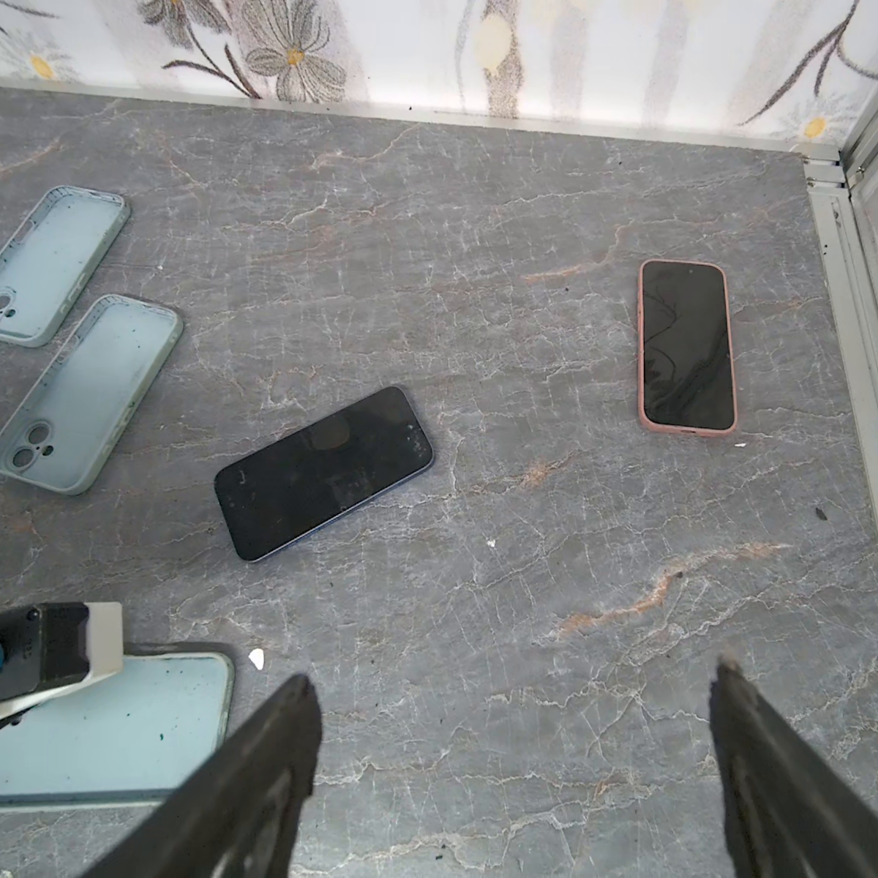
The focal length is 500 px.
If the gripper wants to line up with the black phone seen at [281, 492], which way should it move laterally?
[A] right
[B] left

[B] left

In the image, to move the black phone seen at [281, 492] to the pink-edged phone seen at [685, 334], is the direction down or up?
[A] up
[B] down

[A] up

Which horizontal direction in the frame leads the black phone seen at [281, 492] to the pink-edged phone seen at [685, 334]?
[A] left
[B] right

[B] right

